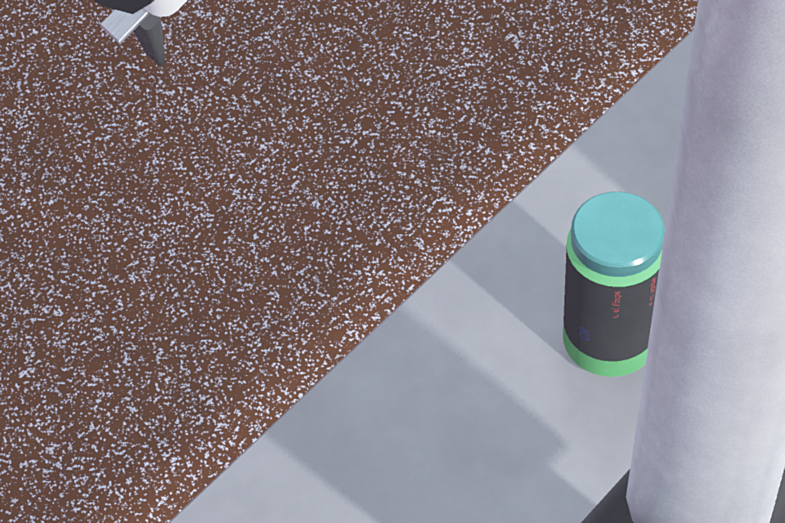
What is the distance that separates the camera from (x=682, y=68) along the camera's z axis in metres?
1.691

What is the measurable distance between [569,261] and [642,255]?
5.2cm

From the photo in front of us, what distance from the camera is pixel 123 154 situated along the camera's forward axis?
2848mm

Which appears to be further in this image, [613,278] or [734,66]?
[613,278]

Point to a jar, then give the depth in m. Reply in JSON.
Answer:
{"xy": [612, 282], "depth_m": 1.441}

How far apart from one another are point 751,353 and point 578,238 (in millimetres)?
401

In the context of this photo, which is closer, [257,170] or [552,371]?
[552,371]

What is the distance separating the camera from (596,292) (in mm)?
1453

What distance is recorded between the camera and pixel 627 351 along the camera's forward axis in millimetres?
1509

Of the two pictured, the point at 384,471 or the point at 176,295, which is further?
the point at 176,295

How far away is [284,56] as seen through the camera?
2928 mm

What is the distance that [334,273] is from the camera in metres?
2.731

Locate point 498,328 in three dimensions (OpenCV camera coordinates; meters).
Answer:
(0.074, 0.047, 1.566)

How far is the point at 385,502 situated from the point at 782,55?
2.275ft

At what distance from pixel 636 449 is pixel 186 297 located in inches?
61.55

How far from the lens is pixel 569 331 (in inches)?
59.84

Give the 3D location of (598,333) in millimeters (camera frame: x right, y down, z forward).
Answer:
(137, 48, 1492)

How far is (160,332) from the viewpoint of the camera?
2694 millimetres
